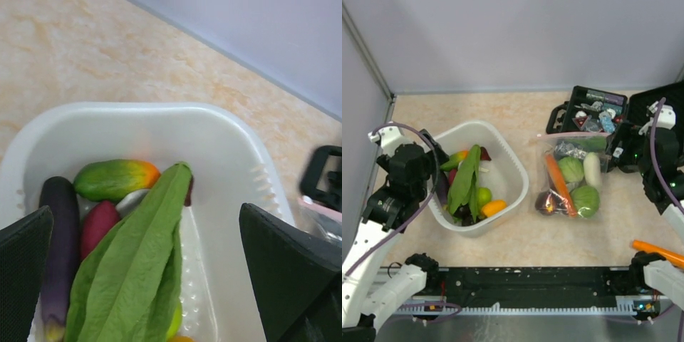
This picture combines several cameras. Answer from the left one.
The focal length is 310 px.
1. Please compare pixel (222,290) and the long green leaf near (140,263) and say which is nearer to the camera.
the long green leaf near (140,263)
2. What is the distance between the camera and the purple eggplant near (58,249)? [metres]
0.324 m
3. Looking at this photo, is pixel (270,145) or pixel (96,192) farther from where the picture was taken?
pixel (270,145)
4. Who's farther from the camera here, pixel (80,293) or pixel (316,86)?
pixel (316,86)
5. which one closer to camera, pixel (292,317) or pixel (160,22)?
pixel (292,317)
